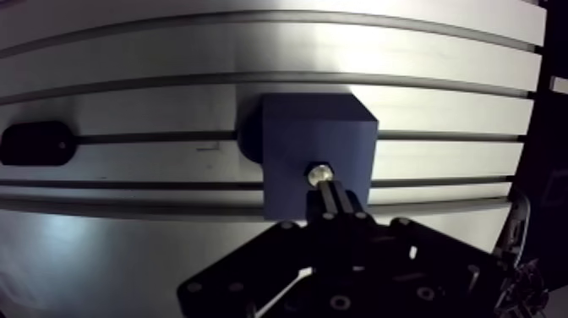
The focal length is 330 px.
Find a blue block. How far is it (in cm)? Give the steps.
Location: (320, 126)
Endpoints: (263, 156), (374, 156)
Size in the image = 374 - 263 = 111 px
Real size ≈ 7.3 cm
Distance = focal length × real size / size in the image = 330 × 7.3 / 111 = 21.7 cm
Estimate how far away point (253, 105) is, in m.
0.265
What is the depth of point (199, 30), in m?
0.236
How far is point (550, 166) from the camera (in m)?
1.325
